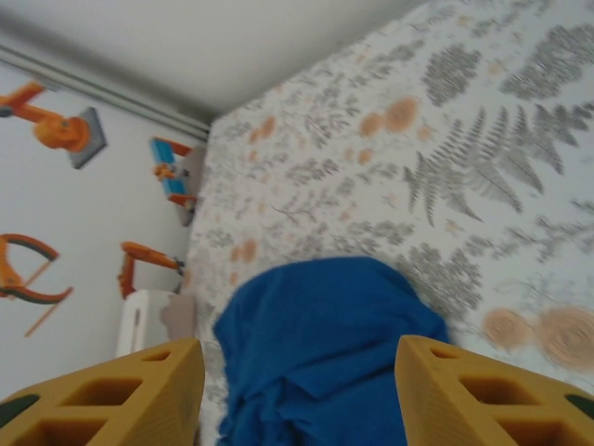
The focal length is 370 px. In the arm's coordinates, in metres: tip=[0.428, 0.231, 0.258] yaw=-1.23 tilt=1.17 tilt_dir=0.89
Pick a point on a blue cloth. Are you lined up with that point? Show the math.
Blue cloth: pixel (308, 334)
Where the gripper would land if lowered straight down: (589, 376)
Offset right in the picture ≈ -0.191 m
Offset up in the picture ≈ 0.044 m
Picture right, in the arm's axes = (cos(yaw), sin(yaw)) = (cos(-1.23), sin(-1.23)) = (0.334, -0.942)
Picture up, in the arm's axes = (-sin(yaw), cos(yaw)) = (0.942, 0.334)
Move = offset right * picture right + offset up * picture up = -0.191 * (0.334, -0.942) + 0.044 * (0.942, 0.334) = (-0.022, 0.195) m
New position = tip + move = (0.428, 0.231) + (-0.022, 0.195) = (0.406, 0.426) m
Length of the move = sqrt((-0.022)^2 + 0.195^2) = 0.196 m
Lined up (within 0.02 m)? 0.196 >= 0.02, so no
